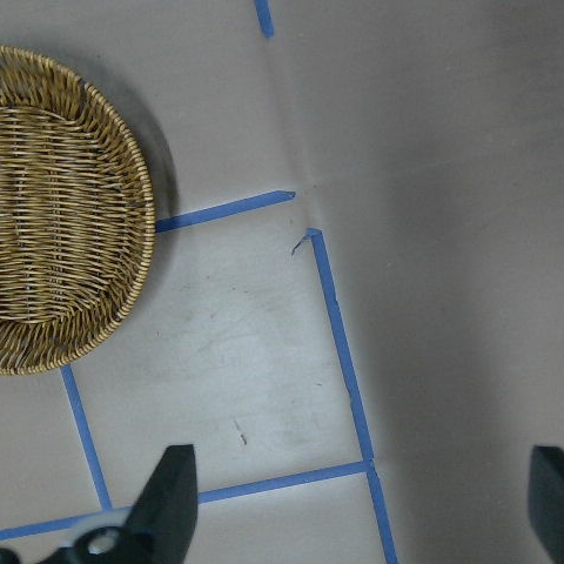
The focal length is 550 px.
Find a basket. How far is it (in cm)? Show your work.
Pixel: (29, 147)
Endpoints: (41, 55), (41, 371)
Apparent span = 371 - 55 = 316 px
Real span ~ 23.3 cm
Distance from the camera = focal length * real span / apparent span = 550 * 23.3 / 316 = 40.6 cm
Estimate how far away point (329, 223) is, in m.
0.433
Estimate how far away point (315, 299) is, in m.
0.443
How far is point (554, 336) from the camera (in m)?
0.435
